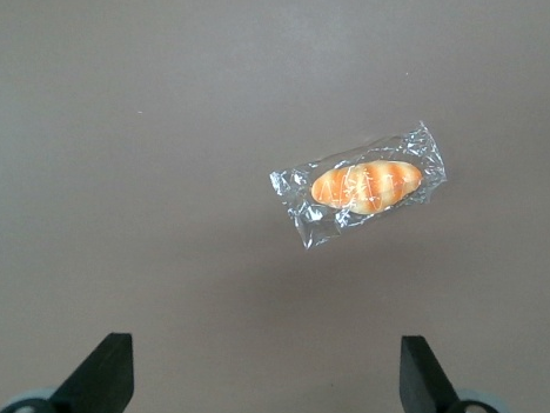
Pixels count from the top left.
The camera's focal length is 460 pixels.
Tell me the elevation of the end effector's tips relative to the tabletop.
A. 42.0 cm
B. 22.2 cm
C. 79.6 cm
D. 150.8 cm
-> A
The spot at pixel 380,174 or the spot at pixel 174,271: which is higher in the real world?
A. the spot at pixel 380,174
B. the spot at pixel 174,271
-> A
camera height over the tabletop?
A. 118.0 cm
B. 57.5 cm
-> B
